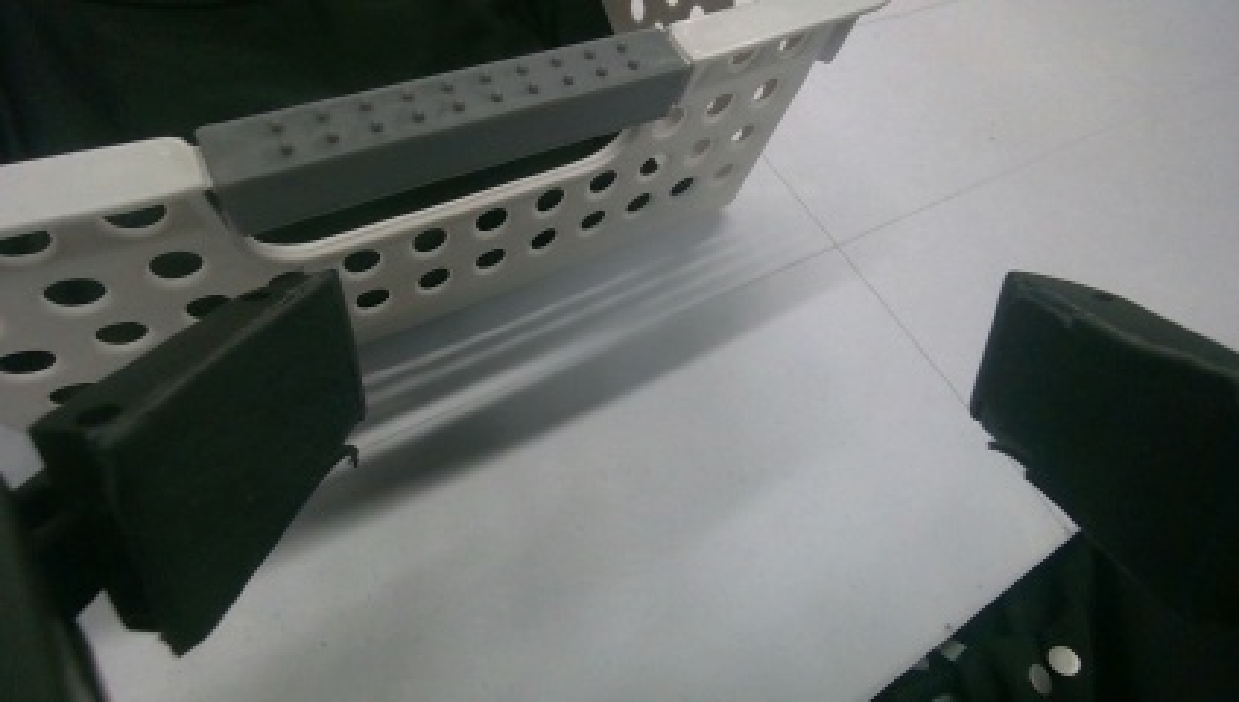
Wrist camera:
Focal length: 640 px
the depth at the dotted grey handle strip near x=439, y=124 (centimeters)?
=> 9.6
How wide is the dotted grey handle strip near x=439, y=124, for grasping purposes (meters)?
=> 0.015
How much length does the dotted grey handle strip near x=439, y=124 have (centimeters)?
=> 7.8
